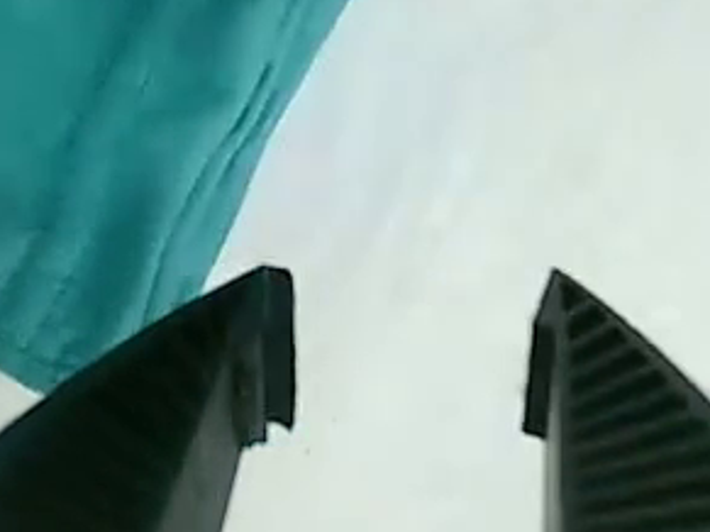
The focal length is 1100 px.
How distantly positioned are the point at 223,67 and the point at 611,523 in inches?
4.35

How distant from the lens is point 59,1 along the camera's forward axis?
0.581 feet

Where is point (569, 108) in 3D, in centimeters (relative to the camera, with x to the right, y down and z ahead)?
(3.8, -2.7, 19.0)

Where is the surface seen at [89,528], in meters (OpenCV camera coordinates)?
(-0.021, 0.021, 0.091)

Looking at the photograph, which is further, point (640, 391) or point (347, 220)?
point (347, 220)

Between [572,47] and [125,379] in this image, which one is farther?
[572,47]

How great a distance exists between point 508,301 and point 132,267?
70 millimetres

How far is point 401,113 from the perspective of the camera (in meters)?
0.190

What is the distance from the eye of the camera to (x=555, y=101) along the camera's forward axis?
19.0 cm

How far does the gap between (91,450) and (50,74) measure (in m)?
0.100

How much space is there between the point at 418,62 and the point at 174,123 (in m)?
0.043

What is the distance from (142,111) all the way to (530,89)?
6.7 centimetres

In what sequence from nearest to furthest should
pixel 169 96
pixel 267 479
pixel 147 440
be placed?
pixel 147 440
pixel 169 96
pixel 267 479

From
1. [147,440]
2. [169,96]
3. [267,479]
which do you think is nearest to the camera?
[147,440]

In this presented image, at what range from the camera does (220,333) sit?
0.392 feet

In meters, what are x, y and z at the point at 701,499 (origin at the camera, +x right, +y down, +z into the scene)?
(0.029, 0.019, 0.095)

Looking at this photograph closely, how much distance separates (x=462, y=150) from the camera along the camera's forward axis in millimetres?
194

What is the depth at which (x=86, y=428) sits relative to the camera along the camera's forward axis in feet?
0.337

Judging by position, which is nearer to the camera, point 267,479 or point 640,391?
point 640,391

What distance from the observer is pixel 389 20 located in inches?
7.16

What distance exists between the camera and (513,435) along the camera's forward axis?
0.732 feet

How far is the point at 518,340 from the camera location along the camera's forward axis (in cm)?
21.3

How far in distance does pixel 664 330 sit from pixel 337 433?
66 millimetres
